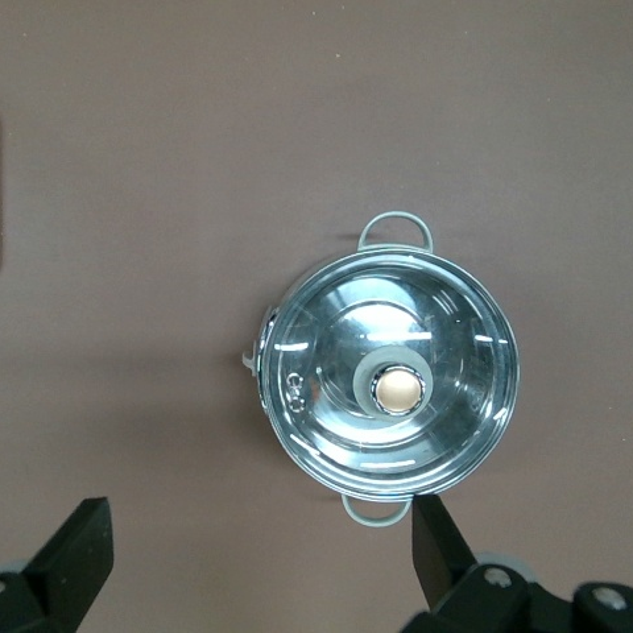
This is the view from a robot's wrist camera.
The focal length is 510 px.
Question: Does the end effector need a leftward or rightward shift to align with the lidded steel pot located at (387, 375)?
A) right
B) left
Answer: A

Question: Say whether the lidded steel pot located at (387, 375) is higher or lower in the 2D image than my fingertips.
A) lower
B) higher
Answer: B

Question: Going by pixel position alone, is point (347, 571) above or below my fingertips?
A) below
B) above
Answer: A

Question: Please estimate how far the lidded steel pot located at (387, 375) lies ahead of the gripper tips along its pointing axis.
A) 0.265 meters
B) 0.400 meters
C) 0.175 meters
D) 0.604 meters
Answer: A

